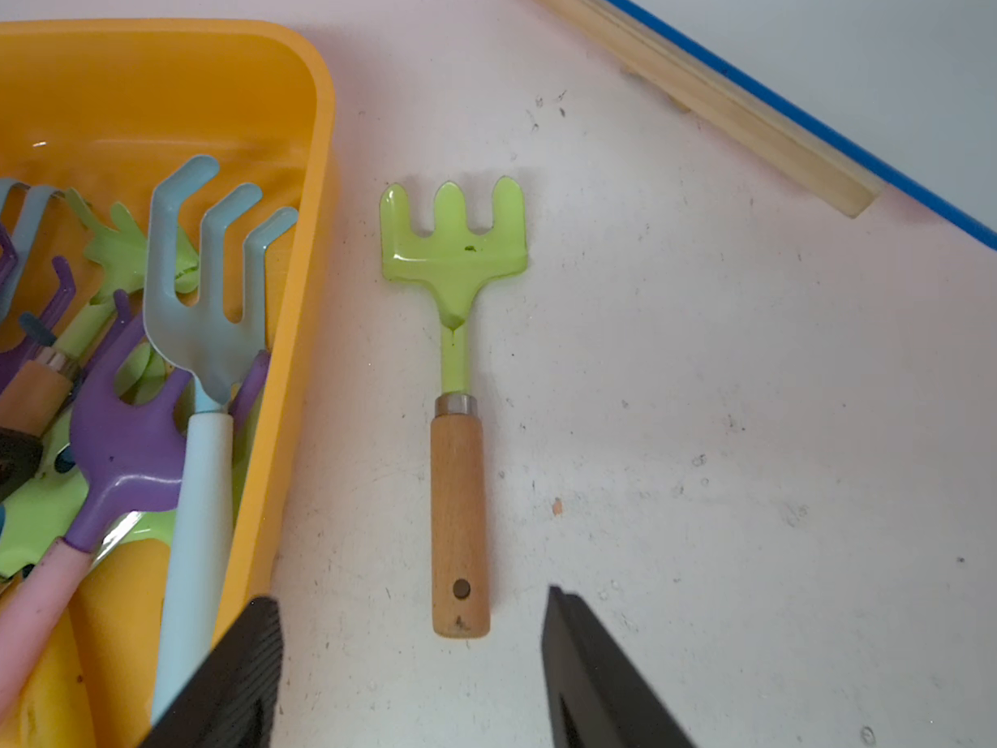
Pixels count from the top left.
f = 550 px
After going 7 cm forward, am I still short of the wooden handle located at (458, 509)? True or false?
True
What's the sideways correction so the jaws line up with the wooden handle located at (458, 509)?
Right 1.4 cm
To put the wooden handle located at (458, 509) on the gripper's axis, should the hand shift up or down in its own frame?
Down
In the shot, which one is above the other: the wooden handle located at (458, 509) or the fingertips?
The wooden handle located at (458, 509)
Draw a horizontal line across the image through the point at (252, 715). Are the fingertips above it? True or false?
True
